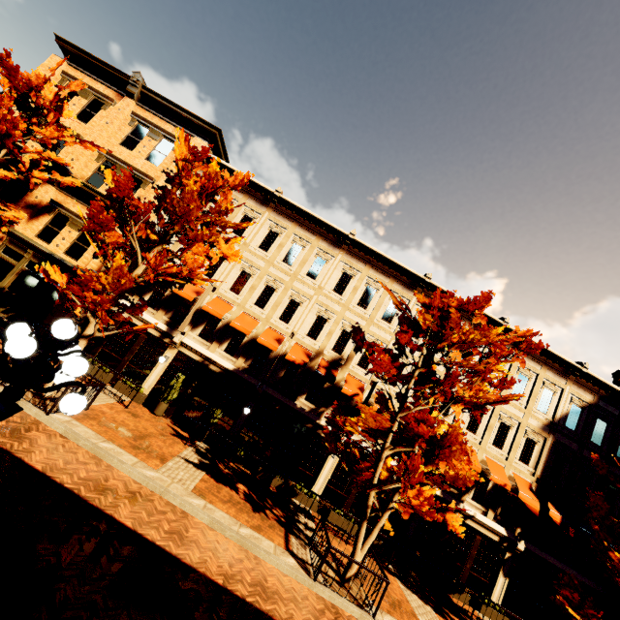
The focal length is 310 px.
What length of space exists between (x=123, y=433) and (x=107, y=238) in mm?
6789

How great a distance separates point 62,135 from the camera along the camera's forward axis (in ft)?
45.8

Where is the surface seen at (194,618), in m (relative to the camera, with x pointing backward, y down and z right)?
(-5.77, 5.75, -2.16)

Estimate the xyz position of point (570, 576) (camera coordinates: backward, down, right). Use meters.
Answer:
(-11.81, 10.17, 9.91)

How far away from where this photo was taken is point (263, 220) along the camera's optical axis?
18266 mm

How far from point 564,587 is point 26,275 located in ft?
89.4

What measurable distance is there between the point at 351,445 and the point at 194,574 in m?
5.93

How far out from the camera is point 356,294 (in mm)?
17766

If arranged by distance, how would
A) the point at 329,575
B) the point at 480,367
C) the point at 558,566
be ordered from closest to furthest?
the point at 329,575 → the point at 480,367 → the point at 558,566

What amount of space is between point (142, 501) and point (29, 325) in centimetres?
680

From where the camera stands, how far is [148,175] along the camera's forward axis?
17.8 meters

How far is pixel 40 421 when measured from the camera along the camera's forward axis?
9.03 meters

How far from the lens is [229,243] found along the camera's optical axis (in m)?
12.1

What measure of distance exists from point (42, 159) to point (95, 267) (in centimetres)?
521

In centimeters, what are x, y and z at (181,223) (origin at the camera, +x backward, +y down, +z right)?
(-1084, -303, -449)

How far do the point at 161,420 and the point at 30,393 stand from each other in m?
5.63

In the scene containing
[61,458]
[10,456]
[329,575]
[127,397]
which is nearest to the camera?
[10,456]

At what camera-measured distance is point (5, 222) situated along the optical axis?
1447 cm

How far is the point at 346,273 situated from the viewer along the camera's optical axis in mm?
18203

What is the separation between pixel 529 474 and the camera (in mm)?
16594

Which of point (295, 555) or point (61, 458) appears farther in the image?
point (295, 555)

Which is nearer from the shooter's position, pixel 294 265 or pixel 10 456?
pixel 10 456
